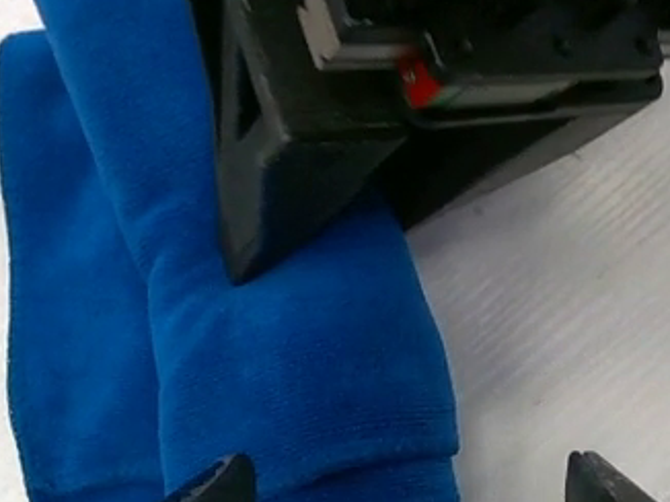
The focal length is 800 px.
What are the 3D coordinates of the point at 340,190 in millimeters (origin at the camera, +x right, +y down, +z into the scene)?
(1, -10, 142)

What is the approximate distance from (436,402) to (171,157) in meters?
0.079

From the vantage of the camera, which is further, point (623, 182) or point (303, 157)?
point (623, 182)

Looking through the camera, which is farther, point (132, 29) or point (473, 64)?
point (132, 29)

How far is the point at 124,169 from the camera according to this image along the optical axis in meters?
0.188

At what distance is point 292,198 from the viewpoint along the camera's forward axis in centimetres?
13.9

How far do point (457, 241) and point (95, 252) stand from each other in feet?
0.320

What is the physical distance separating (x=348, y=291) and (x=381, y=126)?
0.057 metres

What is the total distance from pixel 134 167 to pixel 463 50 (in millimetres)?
100

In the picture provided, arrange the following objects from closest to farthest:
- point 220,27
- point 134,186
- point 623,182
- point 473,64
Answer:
point 473,64 → point 220,27 → point 134,186 → point 623,182

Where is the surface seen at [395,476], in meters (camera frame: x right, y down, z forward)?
(0.012, 0.048, 0.166)

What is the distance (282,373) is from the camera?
0.551ft

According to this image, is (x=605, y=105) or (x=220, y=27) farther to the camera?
(x=220, y=27)

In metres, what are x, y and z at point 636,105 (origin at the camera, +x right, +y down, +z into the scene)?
(0.055, -0.027, 0.144)

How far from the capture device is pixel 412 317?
17.2 cm

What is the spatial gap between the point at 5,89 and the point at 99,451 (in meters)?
0.110

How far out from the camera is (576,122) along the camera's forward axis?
146mm

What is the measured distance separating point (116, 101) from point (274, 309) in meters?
0.059

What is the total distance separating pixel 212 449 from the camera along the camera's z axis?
16.9cm

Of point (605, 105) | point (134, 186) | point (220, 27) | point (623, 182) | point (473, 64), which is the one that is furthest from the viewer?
point (623, 182)

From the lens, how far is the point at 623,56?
0.404ft

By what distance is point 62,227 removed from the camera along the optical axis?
23.3cm

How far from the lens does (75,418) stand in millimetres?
211
